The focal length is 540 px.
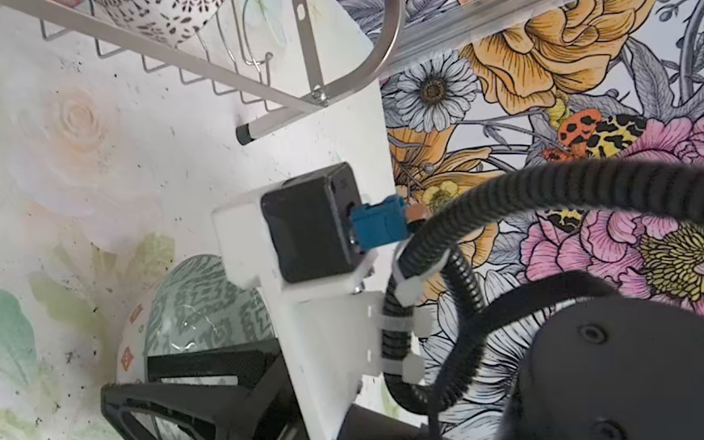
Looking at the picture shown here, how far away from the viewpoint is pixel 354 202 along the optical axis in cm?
19.0

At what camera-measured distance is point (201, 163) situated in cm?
40.3

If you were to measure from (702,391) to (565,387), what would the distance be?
0.029 metres

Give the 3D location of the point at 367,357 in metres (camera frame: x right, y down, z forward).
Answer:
(0.003, 0.048, 0.209)

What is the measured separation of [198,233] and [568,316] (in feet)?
0.903

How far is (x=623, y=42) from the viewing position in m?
0.832

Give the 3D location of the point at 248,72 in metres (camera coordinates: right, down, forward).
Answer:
(-0.100, -0.128, 0.502)

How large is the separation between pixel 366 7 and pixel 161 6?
25.29 inches

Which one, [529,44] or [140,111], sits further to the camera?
[529,44]

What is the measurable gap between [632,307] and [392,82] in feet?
2.690

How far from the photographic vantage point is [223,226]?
0.181 metres

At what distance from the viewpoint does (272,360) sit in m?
0.227

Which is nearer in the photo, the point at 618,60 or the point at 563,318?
the point at 563,318

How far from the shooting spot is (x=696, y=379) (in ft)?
0.501

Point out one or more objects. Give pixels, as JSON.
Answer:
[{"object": "bowl", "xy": [188, 315]}]

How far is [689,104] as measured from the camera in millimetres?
790

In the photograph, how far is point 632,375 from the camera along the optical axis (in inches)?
5.97

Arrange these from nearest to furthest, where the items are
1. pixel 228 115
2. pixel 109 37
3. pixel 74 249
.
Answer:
pixel 109 37 < pixel 74 249 < pixel 228 115
